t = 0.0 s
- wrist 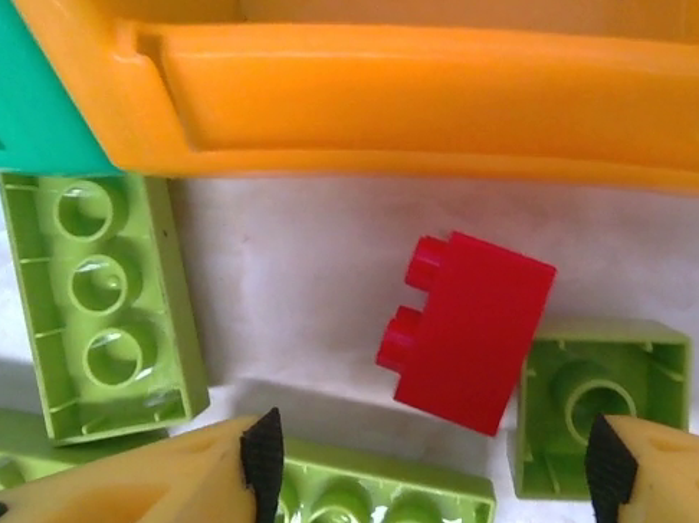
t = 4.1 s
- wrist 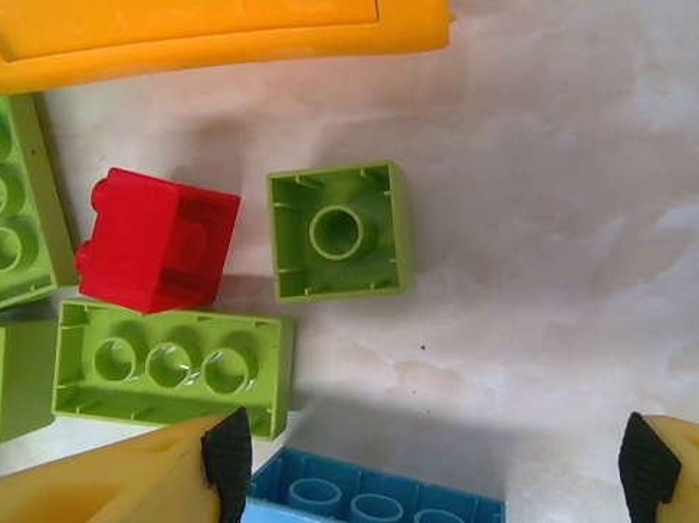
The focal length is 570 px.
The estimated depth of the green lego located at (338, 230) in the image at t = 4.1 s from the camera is 5.6 inches.
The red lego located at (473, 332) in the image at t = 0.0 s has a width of 1.0 inches.
